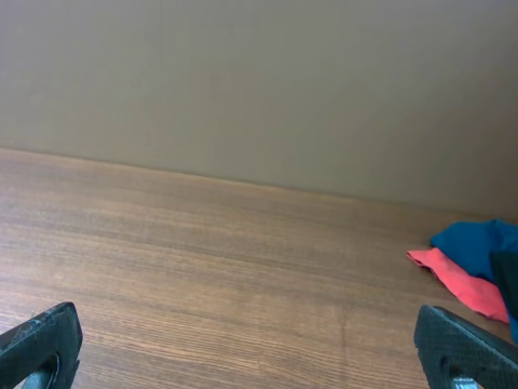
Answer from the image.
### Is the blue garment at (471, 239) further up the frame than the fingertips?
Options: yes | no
yes

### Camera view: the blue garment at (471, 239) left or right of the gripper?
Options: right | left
right

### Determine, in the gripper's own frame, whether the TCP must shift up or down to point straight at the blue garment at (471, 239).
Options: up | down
down

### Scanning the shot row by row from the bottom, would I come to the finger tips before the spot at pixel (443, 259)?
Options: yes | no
yes

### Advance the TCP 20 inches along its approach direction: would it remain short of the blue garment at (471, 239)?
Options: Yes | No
No

